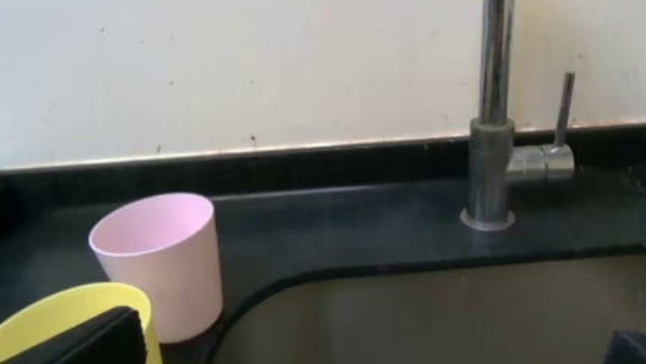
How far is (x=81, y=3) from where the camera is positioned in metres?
0.456

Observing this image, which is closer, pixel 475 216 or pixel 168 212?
pixel 168 212

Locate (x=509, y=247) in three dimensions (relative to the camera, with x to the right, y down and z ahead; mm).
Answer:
(161, 56, 396)

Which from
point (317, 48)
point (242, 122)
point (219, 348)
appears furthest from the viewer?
point (242, 122)

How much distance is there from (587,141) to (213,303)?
16.07 inches

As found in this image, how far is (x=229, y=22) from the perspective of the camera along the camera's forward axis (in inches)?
18.01

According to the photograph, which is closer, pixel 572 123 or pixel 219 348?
pixel 219 348

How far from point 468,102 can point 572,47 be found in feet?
0.388

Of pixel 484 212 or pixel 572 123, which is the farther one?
pixel 572 123

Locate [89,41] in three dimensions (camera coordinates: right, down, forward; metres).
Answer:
(-0.219, -0.133, 0.470)

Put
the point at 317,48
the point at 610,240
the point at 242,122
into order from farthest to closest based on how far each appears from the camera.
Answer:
the point at 242,122
the point at 317,48
the point at 610,240

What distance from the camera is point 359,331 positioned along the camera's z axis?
0.415 meters

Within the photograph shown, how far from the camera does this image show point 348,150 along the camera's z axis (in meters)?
0.492

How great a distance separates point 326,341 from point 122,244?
0.185m

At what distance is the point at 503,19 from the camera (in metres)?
0.355

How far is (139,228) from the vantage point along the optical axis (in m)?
0.349

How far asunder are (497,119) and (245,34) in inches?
9.79

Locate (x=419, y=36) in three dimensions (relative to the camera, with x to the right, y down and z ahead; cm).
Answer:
(9.5, -14.2, 45.5)

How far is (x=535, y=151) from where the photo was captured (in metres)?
0.409

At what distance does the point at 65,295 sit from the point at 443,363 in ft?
1.030

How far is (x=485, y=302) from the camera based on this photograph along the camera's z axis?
40.1 cm

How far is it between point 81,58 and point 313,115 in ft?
0.743

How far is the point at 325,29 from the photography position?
1.496 feet
